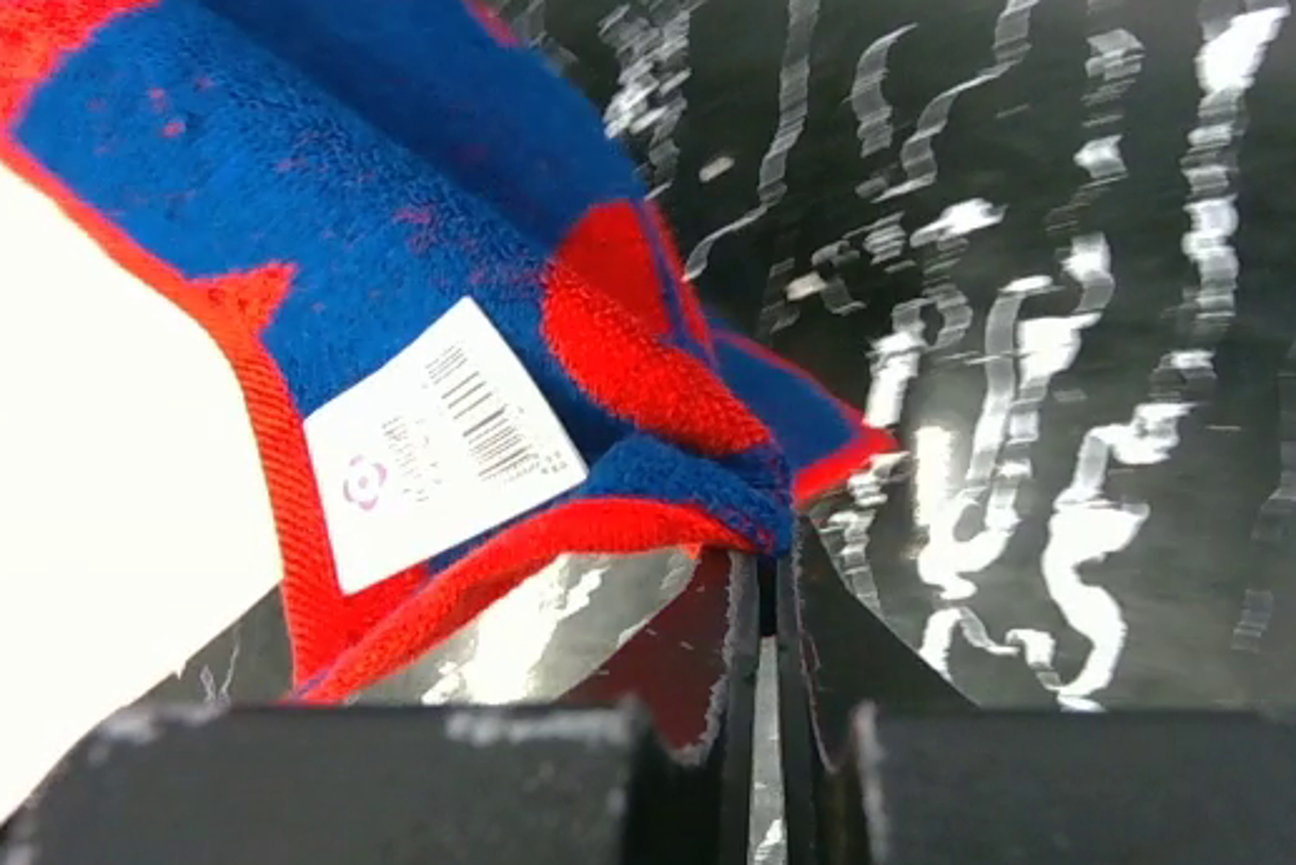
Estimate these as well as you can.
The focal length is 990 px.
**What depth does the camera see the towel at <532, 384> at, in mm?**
Somewhere near 149 millimetres.

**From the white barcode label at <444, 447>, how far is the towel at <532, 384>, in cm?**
Close to 1.6 centimetres.

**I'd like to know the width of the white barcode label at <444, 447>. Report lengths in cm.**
Looks like 3.9 centimetres.

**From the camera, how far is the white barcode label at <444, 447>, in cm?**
Close to 14.8 centimetres.

